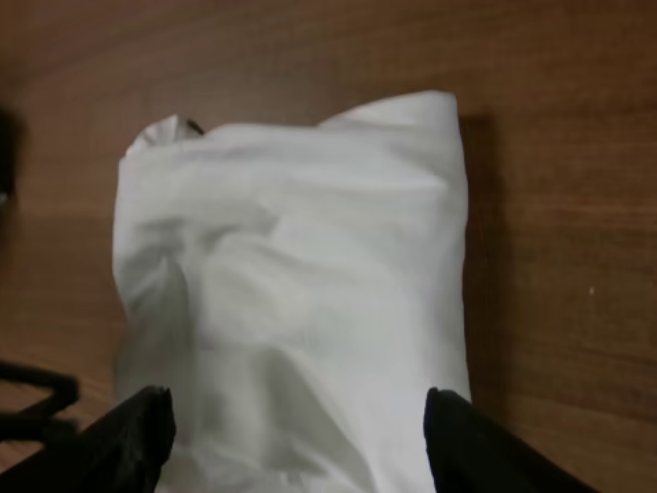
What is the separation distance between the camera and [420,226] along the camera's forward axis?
0.21m

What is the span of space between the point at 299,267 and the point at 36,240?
0.988ft

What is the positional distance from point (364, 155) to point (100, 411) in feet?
0.97

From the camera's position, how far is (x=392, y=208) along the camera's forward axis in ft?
0.70

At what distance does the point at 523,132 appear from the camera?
224 mm

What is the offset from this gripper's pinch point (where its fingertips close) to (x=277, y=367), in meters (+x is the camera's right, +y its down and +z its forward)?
(-0.021, 0.030, 0.140)

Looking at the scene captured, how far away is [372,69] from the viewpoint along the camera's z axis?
259 millimetres

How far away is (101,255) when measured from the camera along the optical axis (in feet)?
1.15

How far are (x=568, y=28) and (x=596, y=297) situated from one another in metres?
0.13

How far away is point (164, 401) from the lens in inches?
3.56

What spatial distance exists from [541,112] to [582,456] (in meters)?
0.16

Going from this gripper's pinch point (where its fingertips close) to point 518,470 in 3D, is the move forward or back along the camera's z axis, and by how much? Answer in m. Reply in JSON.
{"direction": "back", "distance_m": 0.033}

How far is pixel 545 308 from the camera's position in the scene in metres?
0.21

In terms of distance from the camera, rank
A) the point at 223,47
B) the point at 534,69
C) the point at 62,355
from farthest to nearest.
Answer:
the point at 62,355 > the point at 223,47 > the point at 534,69

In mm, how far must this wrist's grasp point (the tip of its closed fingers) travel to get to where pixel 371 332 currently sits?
122

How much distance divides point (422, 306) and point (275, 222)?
9.1cm

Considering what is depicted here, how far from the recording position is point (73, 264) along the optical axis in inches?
14.46

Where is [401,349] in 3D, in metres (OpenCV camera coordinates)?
(0.033, 0.047, 0.206)

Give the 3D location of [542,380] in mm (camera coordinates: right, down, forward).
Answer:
(100, 62, 214)

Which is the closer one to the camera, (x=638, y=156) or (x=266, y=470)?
(x=638, y=156)

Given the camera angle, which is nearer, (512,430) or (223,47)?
(512,430)

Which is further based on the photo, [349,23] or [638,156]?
[349,23]

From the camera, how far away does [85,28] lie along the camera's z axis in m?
0.38

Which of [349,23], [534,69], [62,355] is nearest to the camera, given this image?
[534,69]

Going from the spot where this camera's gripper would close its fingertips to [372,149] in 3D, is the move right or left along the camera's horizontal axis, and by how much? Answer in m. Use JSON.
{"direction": "right", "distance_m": 0.028}

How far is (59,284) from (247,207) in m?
0.23

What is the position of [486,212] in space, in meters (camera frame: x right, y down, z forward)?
(0.079, -0.017, 0.229)
